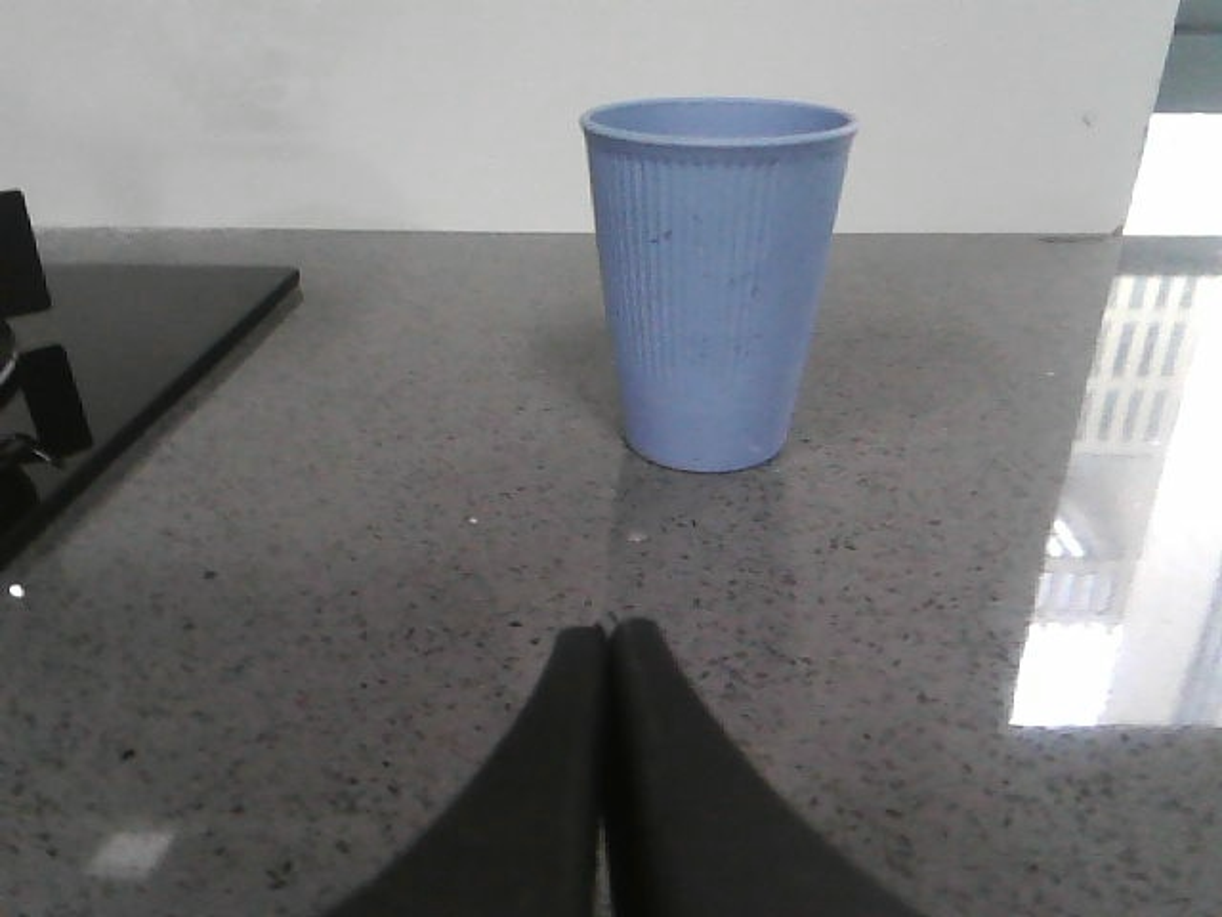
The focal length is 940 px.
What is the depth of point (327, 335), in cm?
42.4
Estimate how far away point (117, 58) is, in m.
0.530
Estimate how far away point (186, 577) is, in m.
0.258
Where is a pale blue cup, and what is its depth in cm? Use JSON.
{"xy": [718, 277], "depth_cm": 26.8}
